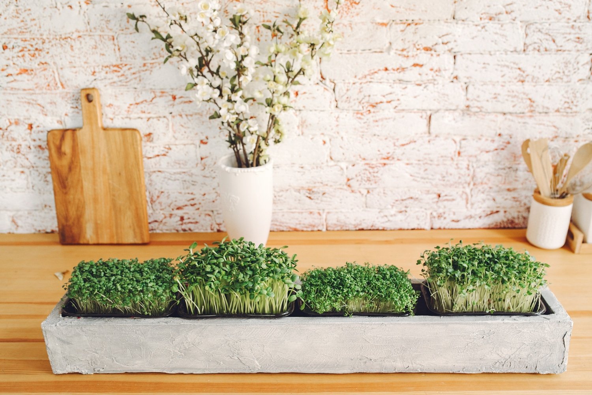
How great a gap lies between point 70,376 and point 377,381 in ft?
2.18

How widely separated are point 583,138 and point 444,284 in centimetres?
88

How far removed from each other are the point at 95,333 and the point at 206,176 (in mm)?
714

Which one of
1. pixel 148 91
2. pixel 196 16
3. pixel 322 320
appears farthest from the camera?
pixel 148 91

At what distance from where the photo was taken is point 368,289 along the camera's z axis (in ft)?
3.53

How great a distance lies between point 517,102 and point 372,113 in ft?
1.46

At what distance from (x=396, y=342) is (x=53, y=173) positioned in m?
1.19

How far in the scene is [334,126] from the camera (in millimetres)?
1607

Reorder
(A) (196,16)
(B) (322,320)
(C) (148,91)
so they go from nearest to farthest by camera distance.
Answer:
(B) (322,320), (A) (196,16), (C) (148,91)

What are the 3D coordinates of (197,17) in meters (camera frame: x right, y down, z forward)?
(-0.25, -0.46, 1.30)

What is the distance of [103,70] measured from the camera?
5.14 ft

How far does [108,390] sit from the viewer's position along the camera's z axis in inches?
41.9

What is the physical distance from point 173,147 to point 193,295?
0.68 metres

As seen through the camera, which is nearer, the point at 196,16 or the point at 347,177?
the point at 196,16

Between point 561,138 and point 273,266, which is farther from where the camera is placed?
point 561,138

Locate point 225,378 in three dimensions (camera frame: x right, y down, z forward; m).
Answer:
(-0.15, 0.39, 1.10)

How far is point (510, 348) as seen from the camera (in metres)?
1.07

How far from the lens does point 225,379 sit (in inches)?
43.0

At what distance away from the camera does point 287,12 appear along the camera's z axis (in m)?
1.49

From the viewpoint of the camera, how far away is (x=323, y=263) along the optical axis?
59.4 inches

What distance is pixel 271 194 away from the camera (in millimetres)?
1533

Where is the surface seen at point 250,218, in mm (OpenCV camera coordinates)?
(-133, 62, 1503)
